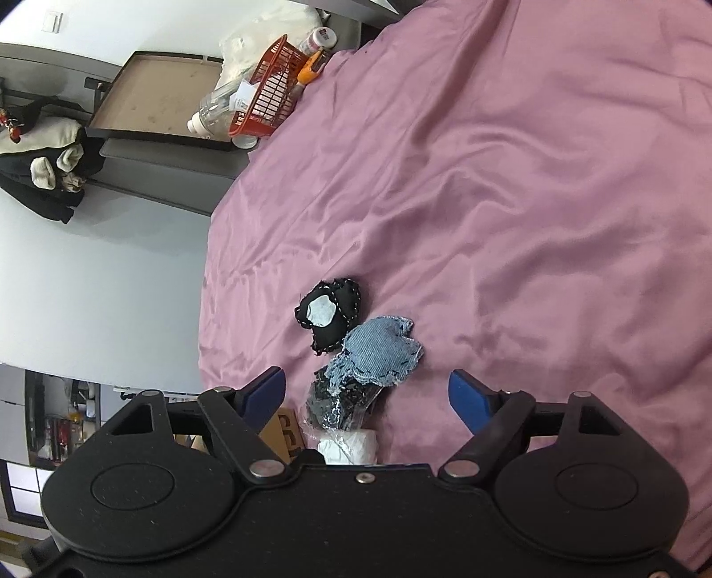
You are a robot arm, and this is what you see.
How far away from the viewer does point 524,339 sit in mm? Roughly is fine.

Point 524,339 sits about 163 mm away.

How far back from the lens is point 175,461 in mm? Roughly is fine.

The depth is 52 mm.

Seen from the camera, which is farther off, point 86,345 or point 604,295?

That's point 86,345.

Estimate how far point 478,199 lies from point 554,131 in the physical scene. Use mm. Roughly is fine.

About 68 mm.

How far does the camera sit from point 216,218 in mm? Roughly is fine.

It's roughly 652 mm from the lens.

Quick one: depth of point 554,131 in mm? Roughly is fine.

Looks like 159 mm.

